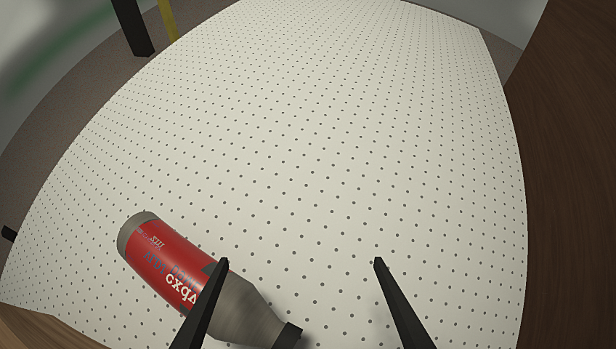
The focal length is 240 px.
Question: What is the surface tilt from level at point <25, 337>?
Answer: 90°

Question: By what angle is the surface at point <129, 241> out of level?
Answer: 12°

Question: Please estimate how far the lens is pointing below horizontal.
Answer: 58°

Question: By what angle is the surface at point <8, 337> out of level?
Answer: 0°

